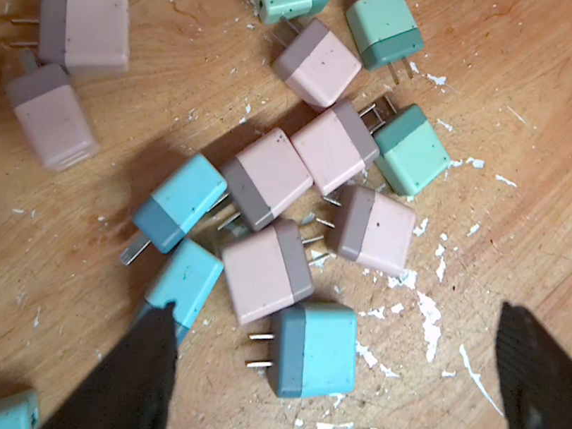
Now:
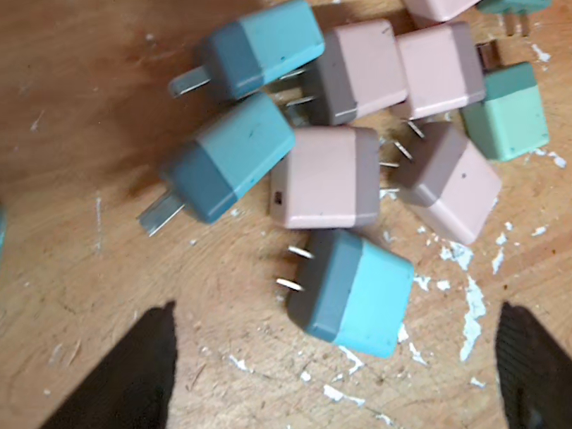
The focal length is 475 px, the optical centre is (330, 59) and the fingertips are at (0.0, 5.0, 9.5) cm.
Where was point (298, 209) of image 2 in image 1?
[244, 309]
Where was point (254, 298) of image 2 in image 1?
[240, 380]
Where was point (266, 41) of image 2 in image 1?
[176, 203]
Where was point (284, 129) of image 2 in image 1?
[210, 260]
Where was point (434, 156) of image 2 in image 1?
[348, 219]
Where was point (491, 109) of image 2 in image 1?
[391, 159]
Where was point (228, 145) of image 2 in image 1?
[169, 292]
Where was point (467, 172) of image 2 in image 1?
[380, 220]
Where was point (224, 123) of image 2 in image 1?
[162, 277]
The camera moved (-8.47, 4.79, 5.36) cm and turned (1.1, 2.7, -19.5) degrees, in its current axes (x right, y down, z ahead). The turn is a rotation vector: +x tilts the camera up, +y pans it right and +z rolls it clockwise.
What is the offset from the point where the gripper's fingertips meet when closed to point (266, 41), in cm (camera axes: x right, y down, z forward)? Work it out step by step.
Match in image 1: (176, 203)
Lens distortion: small
Corrected for the turn = (176, 203) rotated by (-1.1, -2.7, 19.5) degrees = (108, 151)
Disparity in x = 108 − 266 = -158 px
Pixels from centre = 108 − 330 = -222 px
Depth = (focal length × move right − pixels from centre × move ahead) ÷ disparity = (475 × (-8.47) − (-222) × 5.36) ÷ (-158) = (-4023.25 − (-1189.92)) ÷ (-158) = -2833.33 ÷ (-158) = 17.9 cm
Right of the camera = (x − centre x) × depth ÷ focal length = (266 − 330) × 17.9 ÷ 475 = -2.4 cm
Down from the camera = (y − centre y) × depth ÷ focal length = (41 − 59) × 17.9 ÷ 475 = -0.7 cm
Offset = (right, down, depth) − fingertips = (-2.4, -0.7, 17.9) − (0.0, 5.0, 9.5) = (-2.4, -5.7, 8.4) cm
Would the fingertips close on that exact spot? no
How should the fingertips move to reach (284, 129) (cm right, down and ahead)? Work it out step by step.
Match in image 1: (210, 260)
Lens distortion: small
Corrected for the turn = (210, 260) rotated by (-1.1, -2.7, 19.5) degrees = (122, 217)
Disparity in x = 122 − 284 = -162 px
Pixels from centre = 122 − 330 = -208 px
Depth = (focal length × move right − pixels from centre × move ahead) ÷ disparity = (475 × (-8.47) − (-208) × 5.36) ÷ (-162) = (-4023.25 − (-1114.88)) ÷ (-162) = -2908.37 ÷ (-162) = 18.0 cm
Right of the camera ≈ -1.7 cm
Down from the camera ≈ 2.5 cm
Offset = (right, down, depth) − fingertips = (-1.7, 2.5, 18.0) − (0.0, 5.0, 9.5) = (-1.7, -2.5, 8.5) cm
Would the fingertips close on that exact spot? no
